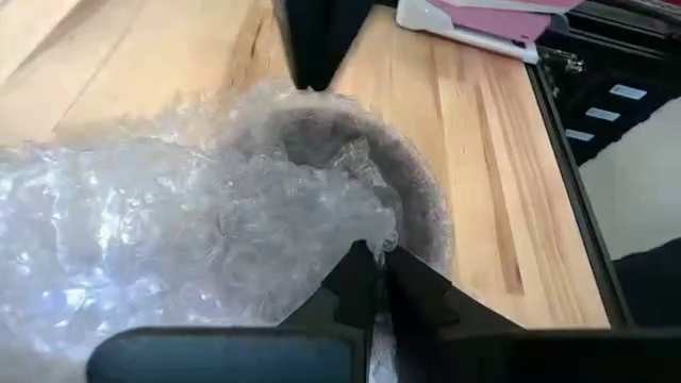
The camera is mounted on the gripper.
**Measure the straight-line distance from point [612, 119] to point [571, 267]. Report lengths in mm. Leave out the unit.**
344

**Is point [571, 267] at a shallower depth than point [646, 46]?**
Yep.

**how far away is point [612, 119] from the camera in this shot
Report lengths in mm. Leave out the unit.**
481

**Work out how far point [504, 326] is from the camera's viewpoint. Report lengths in mm. Leave out the unit.**
59

**Checking: how far is point [500, 243] from my camera right now? Report lengths in mm. Leave out the unit.**
256

**What's the depth to point [575, 243]? Report lengths in mm. Leave out the unit.**
271

**How far apart are point [171, 85] and point [575, 243] in real space, point to point? Report lengths in mm. Leave out the unit.**
341

**What's the depth to point [171, 85]? Report lengths in mm. Leave out the unit.**
267

